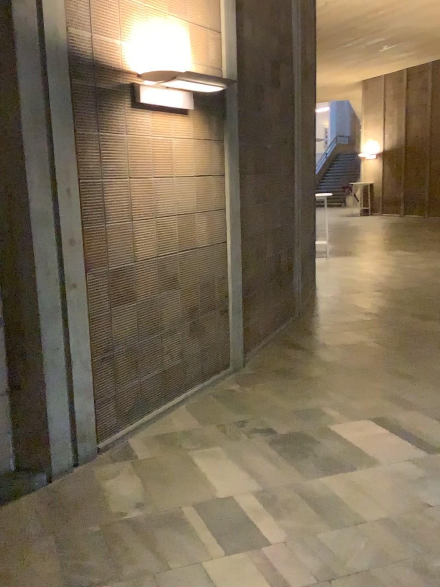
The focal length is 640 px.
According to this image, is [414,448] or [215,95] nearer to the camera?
[414,448]

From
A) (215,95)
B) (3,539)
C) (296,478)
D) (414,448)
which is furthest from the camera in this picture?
(215,95)

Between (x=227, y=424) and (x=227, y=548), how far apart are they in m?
1.38

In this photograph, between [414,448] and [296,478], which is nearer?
[296,478]

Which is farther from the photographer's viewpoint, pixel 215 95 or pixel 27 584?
pixel 215 95

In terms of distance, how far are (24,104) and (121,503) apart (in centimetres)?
199

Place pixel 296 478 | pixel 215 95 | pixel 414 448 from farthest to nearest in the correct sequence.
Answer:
pixel 215 95 → pixel 414 448 → pixel 296 478

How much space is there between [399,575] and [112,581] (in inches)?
43.9

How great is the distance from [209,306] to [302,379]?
907mm

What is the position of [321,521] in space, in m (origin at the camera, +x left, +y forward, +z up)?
(-0.46, 2.91, -1.03)

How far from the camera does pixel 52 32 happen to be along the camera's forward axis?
314cm

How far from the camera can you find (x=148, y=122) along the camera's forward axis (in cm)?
393

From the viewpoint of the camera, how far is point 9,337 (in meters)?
3.33

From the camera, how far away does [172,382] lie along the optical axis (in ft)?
14.5

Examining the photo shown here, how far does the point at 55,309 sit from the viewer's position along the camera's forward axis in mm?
3317

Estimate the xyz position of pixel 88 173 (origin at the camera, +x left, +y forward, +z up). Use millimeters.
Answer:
(720, 3489, 654)

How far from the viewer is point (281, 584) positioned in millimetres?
2461

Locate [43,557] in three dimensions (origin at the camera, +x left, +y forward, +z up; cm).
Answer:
(74, 266, -110)

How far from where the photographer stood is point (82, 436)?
3.59 m

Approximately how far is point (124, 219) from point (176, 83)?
1.01 meters

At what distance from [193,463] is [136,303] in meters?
1.04

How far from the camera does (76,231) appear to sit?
11.3 feet

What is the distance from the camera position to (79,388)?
3.55m
